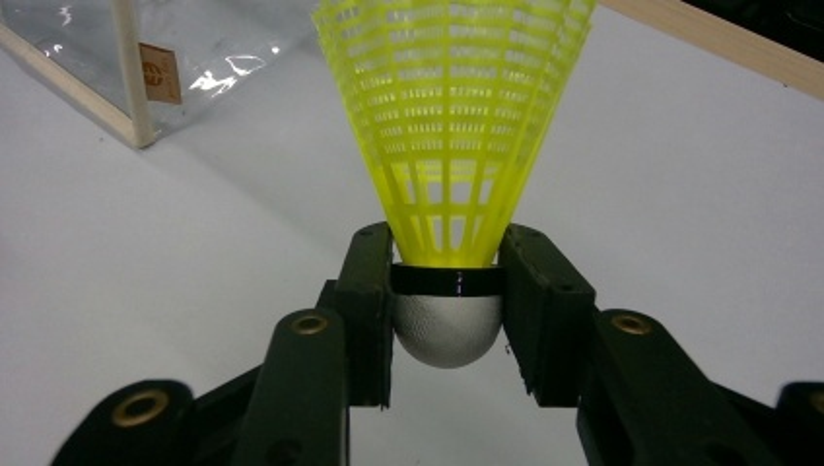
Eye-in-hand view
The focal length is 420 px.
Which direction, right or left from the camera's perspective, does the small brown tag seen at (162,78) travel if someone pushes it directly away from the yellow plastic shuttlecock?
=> left
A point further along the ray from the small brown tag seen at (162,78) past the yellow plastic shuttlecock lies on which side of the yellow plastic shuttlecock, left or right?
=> right
